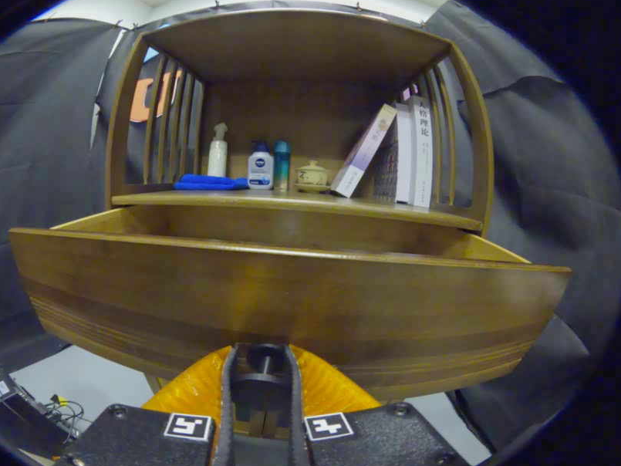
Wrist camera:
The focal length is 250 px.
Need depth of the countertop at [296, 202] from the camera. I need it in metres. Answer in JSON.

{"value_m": 0.286}

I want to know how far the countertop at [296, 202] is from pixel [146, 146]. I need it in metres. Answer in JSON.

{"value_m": 0.318}

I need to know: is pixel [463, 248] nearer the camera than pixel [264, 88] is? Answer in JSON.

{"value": true}

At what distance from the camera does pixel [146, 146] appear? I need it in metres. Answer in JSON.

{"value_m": 0.354}

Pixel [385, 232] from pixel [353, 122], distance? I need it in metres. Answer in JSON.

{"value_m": 0.385}

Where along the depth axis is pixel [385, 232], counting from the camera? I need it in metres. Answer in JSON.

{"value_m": 0.388}

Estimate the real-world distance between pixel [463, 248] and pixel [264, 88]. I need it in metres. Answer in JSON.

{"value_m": 0.627}

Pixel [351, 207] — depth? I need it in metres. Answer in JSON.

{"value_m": 0.287}

